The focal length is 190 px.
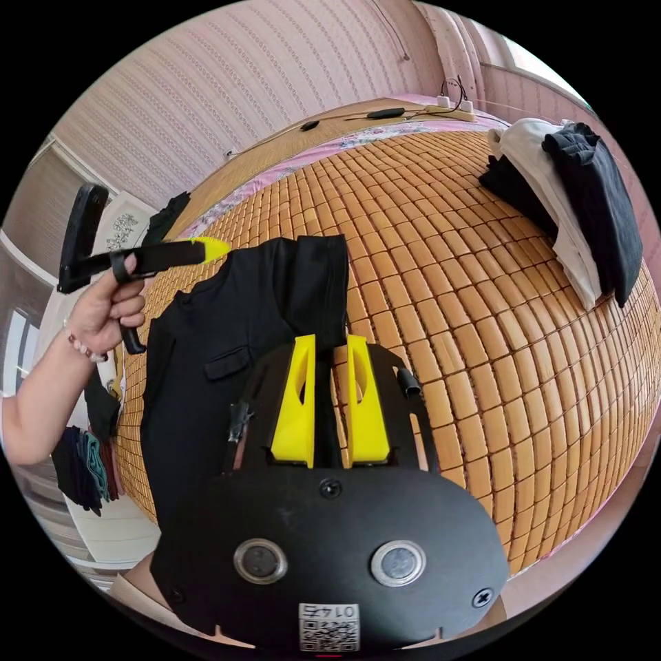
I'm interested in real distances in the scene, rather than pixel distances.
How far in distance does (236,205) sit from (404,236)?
67.2cm

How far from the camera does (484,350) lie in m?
0.192

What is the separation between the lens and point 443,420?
7.37 inches

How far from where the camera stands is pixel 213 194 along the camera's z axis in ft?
2.834

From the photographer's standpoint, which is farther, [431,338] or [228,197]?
[228,197]

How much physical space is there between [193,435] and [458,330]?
48.6cm

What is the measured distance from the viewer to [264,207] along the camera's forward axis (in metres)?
0.488

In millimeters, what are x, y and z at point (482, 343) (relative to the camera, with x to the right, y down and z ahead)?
(191, 9, 198)

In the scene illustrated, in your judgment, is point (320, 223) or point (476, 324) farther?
point (320, 223)

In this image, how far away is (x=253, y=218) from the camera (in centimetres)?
48.5

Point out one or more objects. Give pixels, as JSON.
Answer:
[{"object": "black t-shirt", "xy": [227, 323]}]

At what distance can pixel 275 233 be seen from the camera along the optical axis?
0.413 m

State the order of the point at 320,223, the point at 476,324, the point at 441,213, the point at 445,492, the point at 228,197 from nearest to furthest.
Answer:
the point at 445,492 → the point at 476,324 → the point at 441,213 → the point at 320,223 → the point at 228,197

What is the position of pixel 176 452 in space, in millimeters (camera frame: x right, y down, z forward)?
(-339, 254, 297)

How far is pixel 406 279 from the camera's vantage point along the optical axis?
0.262 m

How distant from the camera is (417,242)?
275 mm

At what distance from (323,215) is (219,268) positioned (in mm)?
306

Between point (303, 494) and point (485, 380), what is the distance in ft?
0.778
